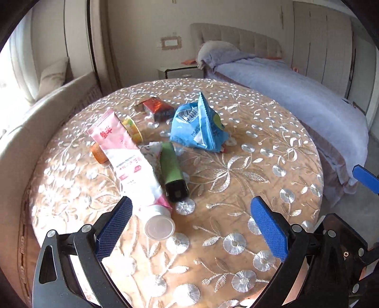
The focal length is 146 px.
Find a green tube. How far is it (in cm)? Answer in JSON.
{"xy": [172, 170], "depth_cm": 17.5}
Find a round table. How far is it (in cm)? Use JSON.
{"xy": [237, 180], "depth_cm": 18.9}
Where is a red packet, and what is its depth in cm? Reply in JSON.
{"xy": [158, 109], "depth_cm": 28.9}
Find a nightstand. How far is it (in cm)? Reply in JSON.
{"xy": [178, 71], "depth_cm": 140.1}
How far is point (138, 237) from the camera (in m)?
0.138
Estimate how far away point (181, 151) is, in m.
0.236
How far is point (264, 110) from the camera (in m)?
0.342
